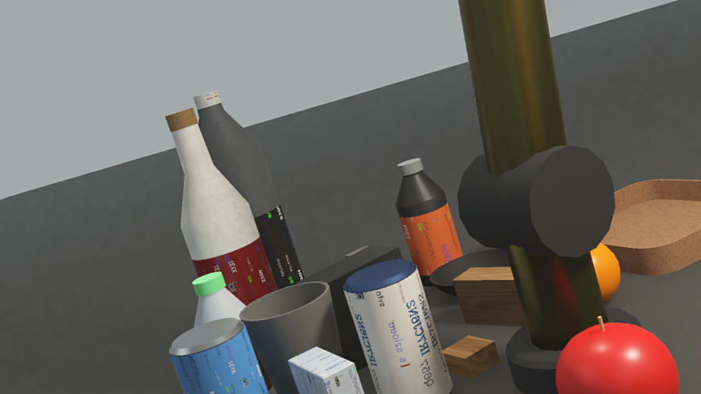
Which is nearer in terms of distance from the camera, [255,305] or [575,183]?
[575,183]

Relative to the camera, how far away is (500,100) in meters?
0.613

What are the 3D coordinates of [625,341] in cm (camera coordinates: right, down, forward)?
(18.4, 9.7, 54.2)

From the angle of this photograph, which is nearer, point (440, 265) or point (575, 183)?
point (575, 183)

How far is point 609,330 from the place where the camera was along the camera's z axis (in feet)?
1.825

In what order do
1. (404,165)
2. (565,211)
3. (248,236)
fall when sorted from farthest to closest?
(404,165) → (248,236) → (565,211)

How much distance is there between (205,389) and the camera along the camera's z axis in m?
0.654

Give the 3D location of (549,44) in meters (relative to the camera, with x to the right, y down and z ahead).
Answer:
(0.153, -0.117, 0.621)

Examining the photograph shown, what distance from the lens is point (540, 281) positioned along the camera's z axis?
0.633m

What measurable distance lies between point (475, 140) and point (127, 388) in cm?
124.9

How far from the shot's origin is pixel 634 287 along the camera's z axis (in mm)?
813

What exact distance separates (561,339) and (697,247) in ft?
0.898

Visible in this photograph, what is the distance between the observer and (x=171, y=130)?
836 mm

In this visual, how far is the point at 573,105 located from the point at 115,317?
1.296 m

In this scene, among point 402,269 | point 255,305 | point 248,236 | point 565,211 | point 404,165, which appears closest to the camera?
point 565,211

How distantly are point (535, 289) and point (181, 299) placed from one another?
838 mm

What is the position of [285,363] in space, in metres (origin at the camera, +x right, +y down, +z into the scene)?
(-0.057, 0.146, 0.711)

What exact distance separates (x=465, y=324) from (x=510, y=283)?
0.087m

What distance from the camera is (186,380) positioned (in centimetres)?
66.0

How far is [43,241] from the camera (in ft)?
9.010

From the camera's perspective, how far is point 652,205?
1049mm

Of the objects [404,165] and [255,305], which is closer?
[255,305]

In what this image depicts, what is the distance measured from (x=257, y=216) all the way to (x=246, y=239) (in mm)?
121
